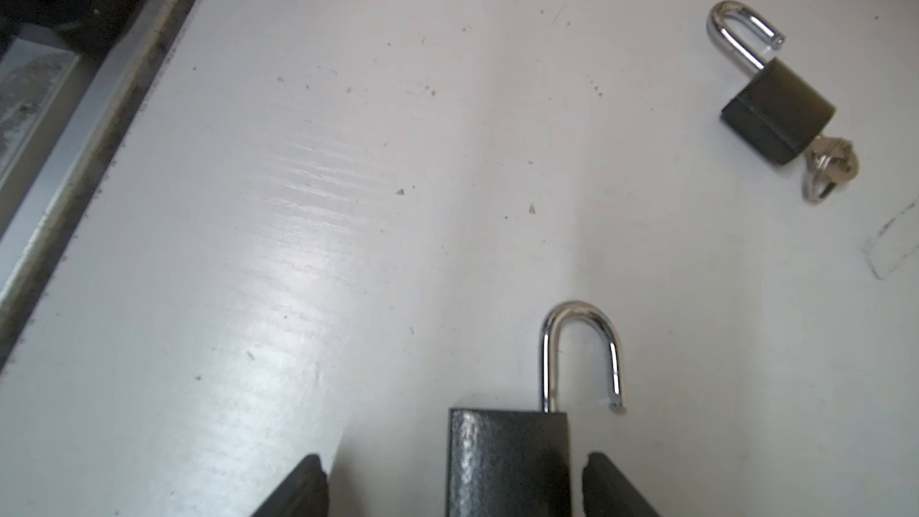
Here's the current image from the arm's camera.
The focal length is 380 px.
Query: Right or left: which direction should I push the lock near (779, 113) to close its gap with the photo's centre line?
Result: left
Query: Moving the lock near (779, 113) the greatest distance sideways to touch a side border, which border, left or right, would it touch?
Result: left
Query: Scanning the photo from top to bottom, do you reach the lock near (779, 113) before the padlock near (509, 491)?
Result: yes
